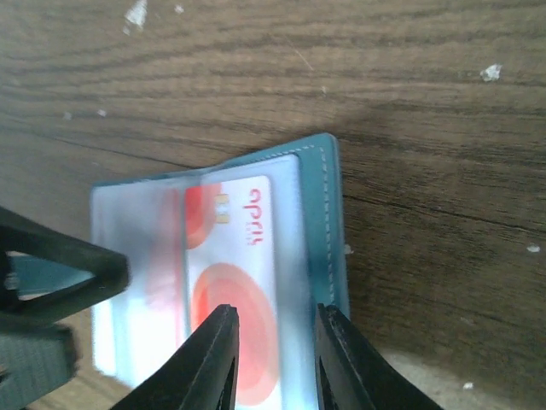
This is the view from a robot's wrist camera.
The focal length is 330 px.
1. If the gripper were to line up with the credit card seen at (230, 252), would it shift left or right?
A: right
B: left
B
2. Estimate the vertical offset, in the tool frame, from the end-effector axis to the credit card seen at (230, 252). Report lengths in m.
0.004 m up
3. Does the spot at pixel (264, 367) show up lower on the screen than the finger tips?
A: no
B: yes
B
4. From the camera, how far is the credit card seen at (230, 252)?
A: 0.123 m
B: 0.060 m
A
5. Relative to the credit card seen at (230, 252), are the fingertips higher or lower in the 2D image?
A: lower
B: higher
A
